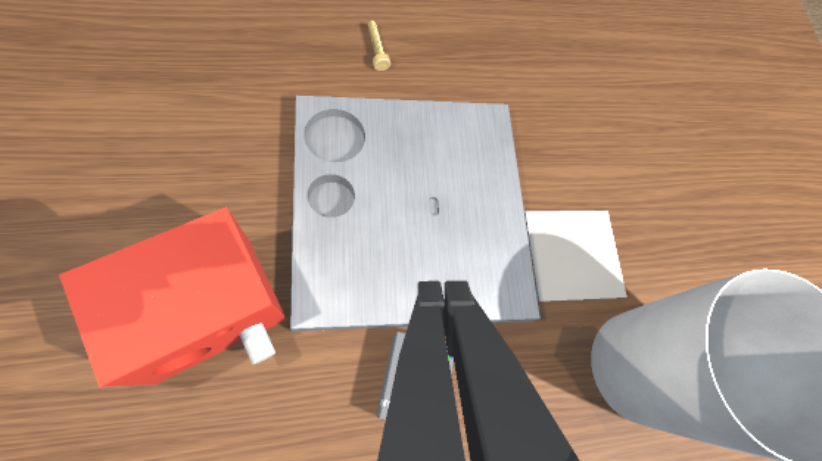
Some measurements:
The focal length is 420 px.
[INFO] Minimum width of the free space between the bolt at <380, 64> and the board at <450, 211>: 0.040 meters
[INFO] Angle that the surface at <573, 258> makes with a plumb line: 90°
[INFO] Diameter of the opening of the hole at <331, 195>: 0.035 meters
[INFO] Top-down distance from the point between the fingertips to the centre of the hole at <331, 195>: 0.117 meters
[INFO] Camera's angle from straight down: 21°
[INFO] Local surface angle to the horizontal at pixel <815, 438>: 88°
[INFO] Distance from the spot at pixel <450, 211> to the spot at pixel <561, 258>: 0.102 meters
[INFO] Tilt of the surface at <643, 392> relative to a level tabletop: 86°
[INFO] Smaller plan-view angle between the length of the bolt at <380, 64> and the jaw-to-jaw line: 77°
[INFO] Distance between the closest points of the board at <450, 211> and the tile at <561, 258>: 0.008 meters
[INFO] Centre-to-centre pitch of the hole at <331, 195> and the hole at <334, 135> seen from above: 0.052 meters
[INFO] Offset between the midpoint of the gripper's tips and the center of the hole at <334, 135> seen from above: 0.166 meters
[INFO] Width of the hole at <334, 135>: 0.048 meters
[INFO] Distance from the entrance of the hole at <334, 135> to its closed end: 0.010 meters
